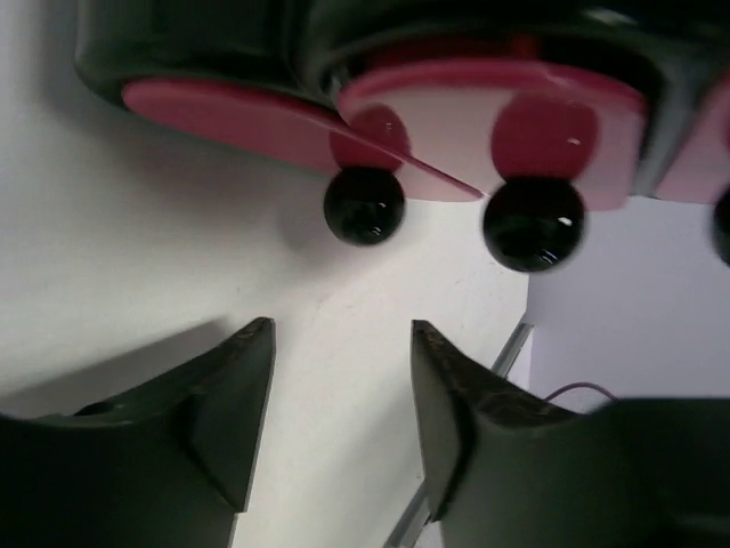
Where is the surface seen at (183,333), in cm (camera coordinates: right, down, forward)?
(-5.5, 1.8, 14.3)

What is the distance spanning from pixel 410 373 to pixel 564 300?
0.521 metres

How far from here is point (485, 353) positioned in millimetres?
511

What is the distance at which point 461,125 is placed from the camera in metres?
0.084

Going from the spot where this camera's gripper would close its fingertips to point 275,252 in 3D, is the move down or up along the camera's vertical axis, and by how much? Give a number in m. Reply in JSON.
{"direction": "up", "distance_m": 0.027}

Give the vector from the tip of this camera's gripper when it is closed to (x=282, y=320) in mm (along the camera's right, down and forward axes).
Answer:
(-25, 1, 36)

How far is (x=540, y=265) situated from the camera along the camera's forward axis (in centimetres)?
13.5

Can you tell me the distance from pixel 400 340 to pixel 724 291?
1.954ft

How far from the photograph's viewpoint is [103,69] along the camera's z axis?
8.9 cm

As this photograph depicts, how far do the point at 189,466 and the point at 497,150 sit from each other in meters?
0.090

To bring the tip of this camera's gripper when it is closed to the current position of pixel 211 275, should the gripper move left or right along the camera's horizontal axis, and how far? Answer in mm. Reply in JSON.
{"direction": "left", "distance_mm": 43}

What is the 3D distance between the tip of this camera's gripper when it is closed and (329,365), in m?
0.077

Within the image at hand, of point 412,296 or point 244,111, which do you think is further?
point 412,296

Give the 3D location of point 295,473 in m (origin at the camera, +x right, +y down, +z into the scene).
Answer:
(-0.028, 0.091, 0.209)

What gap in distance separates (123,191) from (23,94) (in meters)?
0.030

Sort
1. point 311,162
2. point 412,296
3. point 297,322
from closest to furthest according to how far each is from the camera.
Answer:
1. point 311,162
2. point 297,322
3. point 412,296

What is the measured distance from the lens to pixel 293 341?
0.194 meters

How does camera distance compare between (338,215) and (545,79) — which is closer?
(545,79)

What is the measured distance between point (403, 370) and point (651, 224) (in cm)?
54.1

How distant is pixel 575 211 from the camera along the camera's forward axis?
127 millimetres

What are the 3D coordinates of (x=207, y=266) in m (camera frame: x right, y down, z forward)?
(-0.049, -0.004, 0.148)

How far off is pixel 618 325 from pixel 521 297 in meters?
0.186

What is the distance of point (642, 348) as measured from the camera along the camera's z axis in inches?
27.83

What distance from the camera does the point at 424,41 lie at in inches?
2.41

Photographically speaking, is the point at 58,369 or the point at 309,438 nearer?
the point at 58,369

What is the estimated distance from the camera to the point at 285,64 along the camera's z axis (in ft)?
0.245

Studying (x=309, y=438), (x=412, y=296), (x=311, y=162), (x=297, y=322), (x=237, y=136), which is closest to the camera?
(x=237, y=136)
